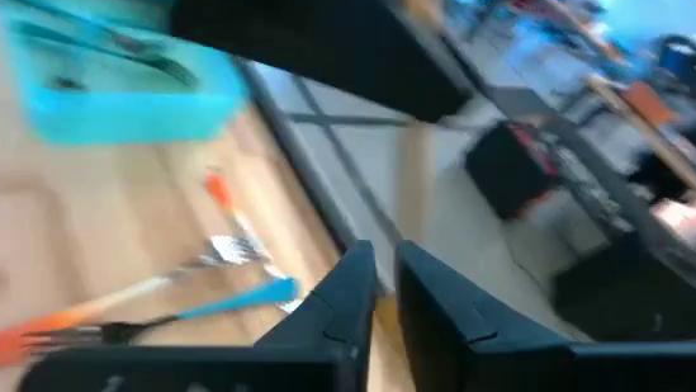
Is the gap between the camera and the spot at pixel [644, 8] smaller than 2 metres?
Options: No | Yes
No

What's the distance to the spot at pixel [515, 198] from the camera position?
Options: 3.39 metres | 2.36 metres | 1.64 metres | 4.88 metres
2.36 metres

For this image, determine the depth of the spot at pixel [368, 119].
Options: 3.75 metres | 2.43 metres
2.43 metres

